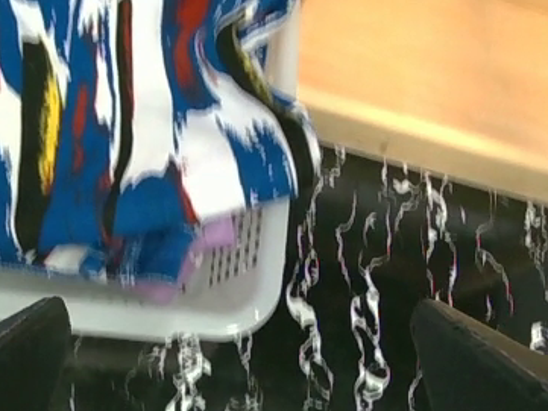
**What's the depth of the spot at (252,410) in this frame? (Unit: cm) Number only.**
43.2

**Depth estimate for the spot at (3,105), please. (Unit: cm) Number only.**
36.1

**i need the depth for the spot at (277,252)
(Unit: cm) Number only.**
36.8

